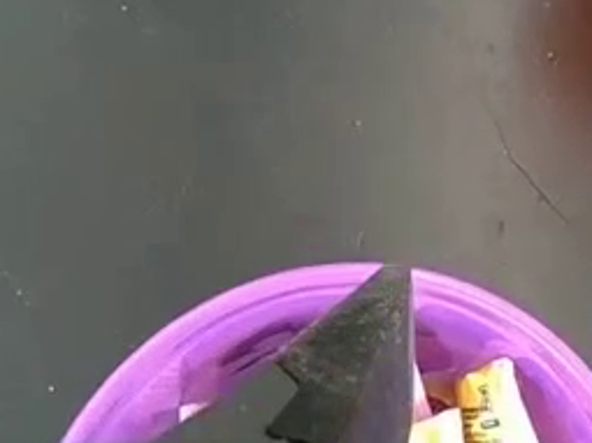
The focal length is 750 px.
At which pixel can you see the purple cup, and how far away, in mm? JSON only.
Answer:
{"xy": [179, 360], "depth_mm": 186}

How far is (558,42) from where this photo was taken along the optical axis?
0.310m

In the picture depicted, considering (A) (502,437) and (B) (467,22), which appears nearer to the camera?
(A) (502,437)

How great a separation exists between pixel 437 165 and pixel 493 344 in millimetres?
120

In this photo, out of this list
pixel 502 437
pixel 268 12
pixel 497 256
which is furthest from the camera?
pixel 268 12

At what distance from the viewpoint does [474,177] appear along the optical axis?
0.987ft

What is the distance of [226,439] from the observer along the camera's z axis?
63 mm

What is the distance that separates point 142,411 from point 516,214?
0.172 metres

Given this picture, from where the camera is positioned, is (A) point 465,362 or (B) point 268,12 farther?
(B) point 268,12

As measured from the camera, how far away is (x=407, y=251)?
29.7cm

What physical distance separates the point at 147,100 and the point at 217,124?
0.095 ft

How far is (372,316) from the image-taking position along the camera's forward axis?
0.086m

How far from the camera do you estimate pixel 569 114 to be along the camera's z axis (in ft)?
0.997

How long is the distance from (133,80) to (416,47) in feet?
0.378

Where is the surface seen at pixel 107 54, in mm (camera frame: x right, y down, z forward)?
(-73, -67, 318)

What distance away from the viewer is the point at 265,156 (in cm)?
30.7

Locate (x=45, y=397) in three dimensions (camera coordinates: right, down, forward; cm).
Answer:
(-8.7, 6.3, 29.4)

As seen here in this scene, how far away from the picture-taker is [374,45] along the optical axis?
313mm
